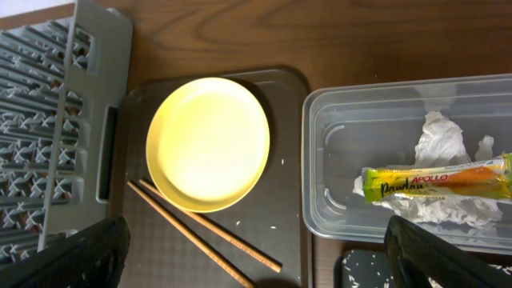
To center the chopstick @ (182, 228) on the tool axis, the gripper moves 10.2 cm left and 18.9 cm down.
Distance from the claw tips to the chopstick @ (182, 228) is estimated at 29.9 cm.
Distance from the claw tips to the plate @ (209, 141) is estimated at 28.9 cm.
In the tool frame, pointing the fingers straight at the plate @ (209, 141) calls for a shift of 6.6 cm left and 8.2 cm down.
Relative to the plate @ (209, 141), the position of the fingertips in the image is lower.
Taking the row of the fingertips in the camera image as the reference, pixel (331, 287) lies below it.
